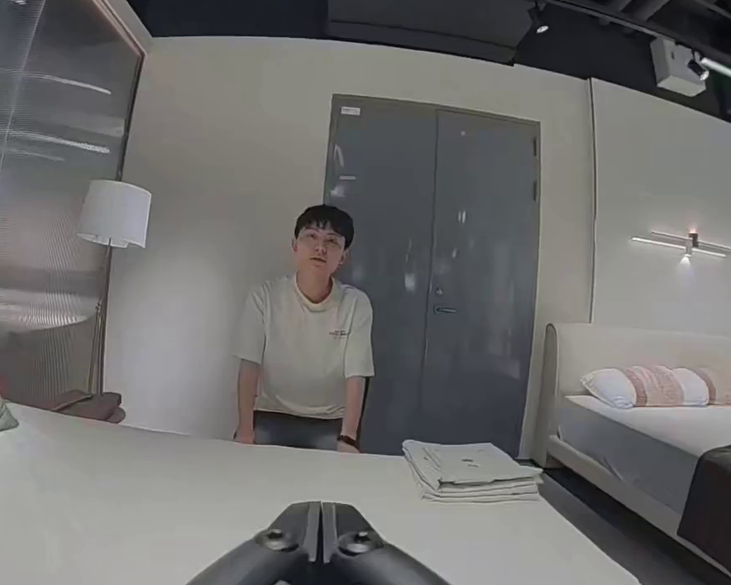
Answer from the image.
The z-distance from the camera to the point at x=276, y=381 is 5ft.
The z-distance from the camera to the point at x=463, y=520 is 3ft.
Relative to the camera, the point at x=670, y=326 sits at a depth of 10ft.
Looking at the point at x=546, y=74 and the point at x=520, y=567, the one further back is the point at x=546, y=74.
